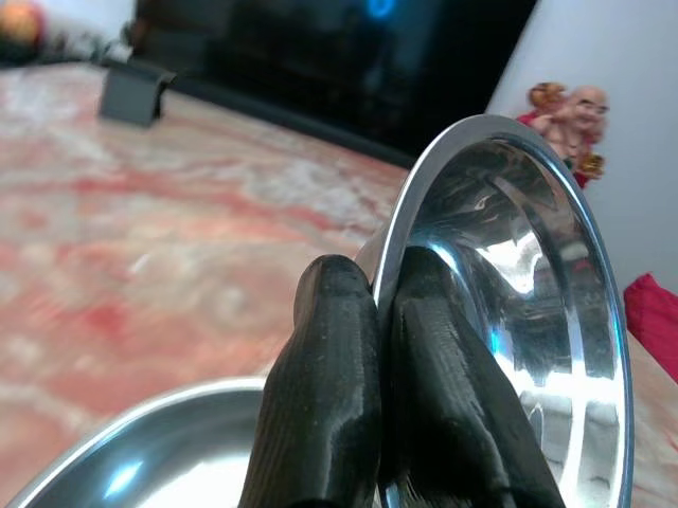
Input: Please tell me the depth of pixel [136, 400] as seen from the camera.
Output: approximately 23 cm
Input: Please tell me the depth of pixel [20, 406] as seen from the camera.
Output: approximately 21 cm
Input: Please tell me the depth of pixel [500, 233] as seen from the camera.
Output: approximately 17 cm
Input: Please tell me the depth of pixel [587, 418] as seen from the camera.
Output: approximately 17 cm
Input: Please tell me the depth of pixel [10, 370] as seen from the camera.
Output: approximately 22 cm
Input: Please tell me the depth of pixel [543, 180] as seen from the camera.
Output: approximately 16 cm
